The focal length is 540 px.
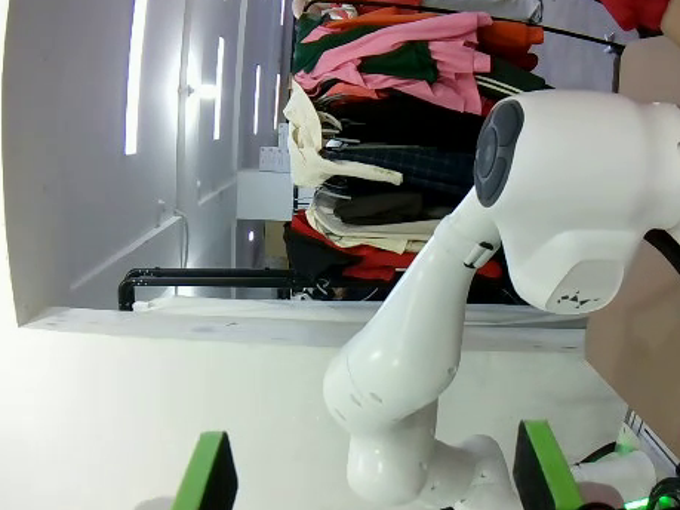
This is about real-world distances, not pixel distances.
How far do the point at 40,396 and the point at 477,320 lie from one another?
152.0 cm

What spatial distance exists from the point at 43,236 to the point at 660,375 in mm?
2084

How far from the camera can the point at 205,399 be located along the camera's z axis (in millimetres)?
1583

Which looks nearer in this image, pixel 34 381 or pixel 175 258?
pixel 34 381

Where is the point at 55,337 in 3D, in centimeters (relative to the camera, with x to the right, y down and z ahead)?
(-95.6, 26.2, 161.6)

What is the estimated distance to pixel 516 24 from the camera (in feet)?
5.336

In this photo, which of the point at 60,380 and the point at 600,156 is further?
the point at 60,380

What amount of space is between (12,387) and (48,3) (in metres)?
1.443

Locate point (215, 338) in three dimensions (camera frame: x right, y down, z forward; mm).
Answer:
(-374, 247, 1567)

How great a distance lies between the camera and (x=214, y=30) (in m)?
4.222

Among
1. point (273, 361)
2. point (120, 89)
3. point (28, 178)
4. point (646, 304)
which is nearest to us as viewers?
point (646, 304)

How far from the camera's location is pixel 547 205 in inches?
11.91

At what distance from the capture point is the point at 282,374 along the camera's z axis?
1533 millimetres

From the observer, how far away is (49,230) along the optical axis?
1.962 m

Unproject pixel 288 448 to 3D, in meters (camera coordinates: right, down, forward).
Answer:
(-0.164, 0.588, 1.567)

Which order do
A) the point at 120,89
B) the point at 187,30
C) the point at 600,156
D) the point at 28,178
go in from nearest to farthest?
the point at 600,156 < the point at 28,178 < the point at 120,89 < the point at 187,30

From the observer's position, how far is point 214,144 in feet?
14.988

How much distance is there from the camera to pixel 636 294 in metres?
0.749

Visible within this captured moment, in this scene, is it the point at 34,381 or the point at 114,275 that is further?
the point at 114,275

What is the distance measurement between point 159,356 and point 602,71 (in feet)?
7.897

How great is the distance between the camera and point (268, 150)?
5659 mm

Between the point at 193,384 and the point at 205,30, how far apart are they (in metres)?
3.342

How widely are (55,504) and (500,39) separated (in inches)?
92.46
